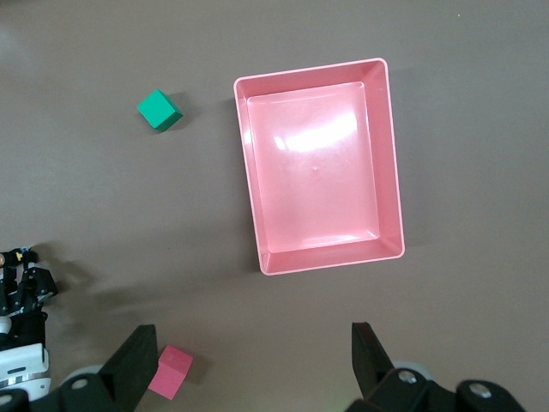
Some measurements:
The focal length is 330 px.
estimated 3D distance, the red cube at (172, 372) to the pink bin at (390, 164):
55.3cm.
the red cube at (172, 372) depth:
63.0cm.
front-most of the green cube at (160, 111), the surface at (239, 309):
The green cube at (160, 111).
